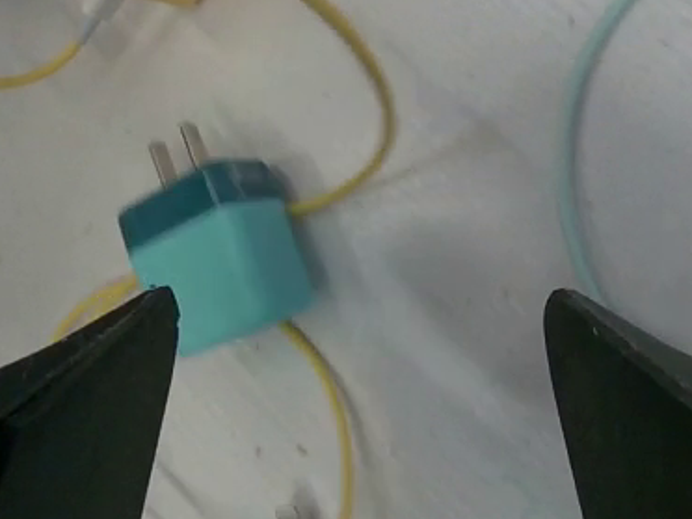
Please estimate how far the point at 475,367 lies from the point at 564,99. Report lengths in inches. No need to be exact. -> 3 inches
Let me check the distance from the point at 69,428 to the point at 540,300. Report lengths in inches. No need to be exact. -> 5 inches
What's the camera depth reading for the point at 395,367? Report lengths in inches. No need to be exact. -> 8 inches
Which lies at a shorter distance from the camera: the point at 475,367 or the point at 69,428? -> the point at 69,428
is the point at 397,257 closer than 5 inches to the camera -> nope
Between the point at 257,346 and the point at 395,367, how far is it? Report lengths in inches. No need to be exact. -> 2 inches
